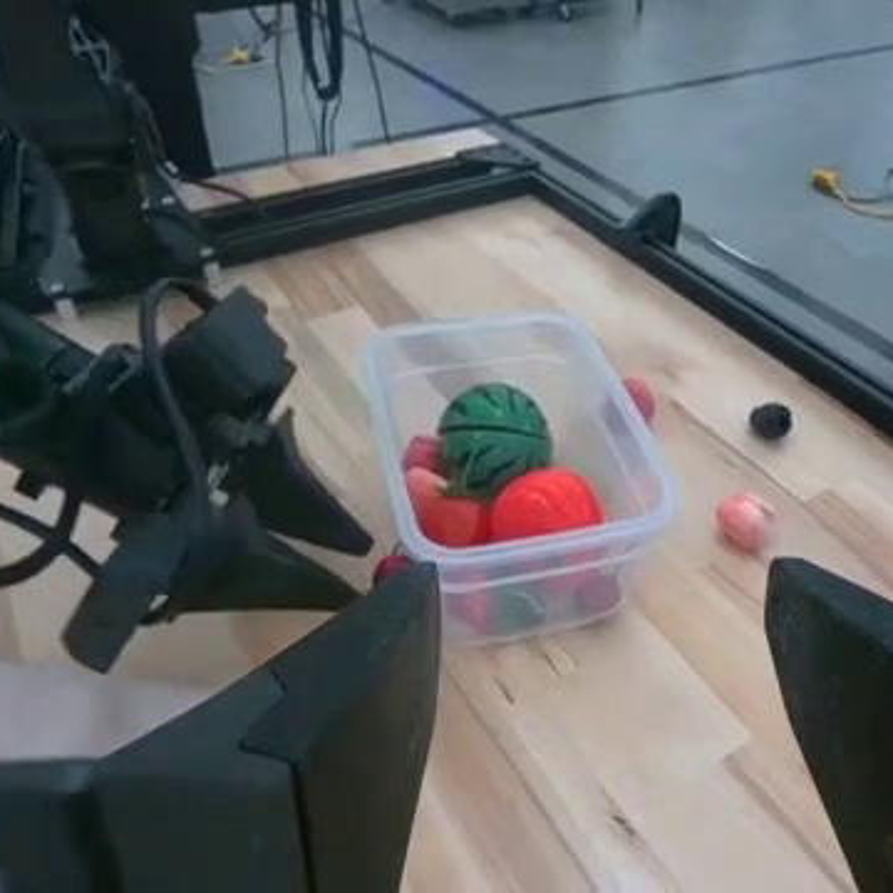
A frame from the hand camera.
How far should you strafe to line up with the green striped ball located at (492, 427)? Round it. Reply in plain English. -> Around 0.03 metres to the left.
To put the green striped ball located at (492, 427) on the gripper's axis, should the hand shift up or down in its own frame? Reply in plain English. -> Shift down.
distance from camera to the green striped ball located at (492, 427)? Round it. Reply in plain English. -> About 0.41 metres.
